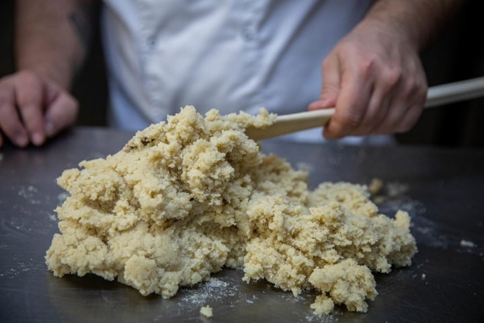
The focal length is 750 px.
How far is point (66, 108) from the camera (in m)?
1.009
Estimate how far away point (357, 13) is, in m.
1.076
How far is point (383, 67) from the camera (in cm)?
88.0
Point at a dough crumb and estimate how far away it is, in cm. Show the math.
Position in the image: (220, 217)
Opposite edges: (59, 198), (414, 243)
Size in the image = √((414 − 59)² + (243 − 198)²) = 358 px
Actual size ≈ 34.0 cm
Distance from the camera = focal length × actual size / size in the image = 750 × 34.0 / 358 = 71.2 cm
